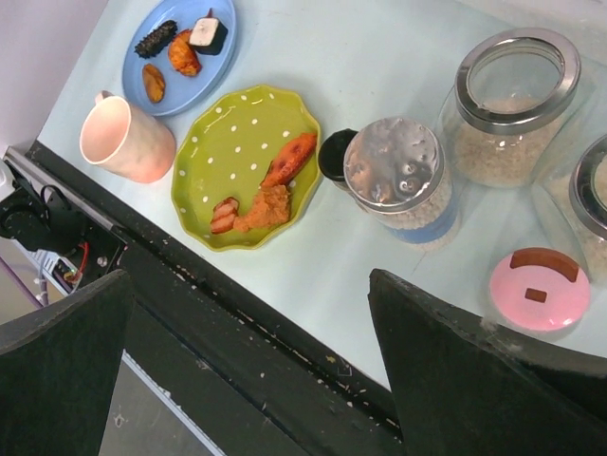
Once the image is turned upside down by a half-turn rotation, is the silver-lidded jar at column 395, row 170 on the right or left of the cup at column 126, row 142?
Left.
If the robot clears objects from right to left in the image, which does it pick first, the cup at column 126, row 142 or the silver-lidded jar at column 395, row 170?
The silver-lidded jar.
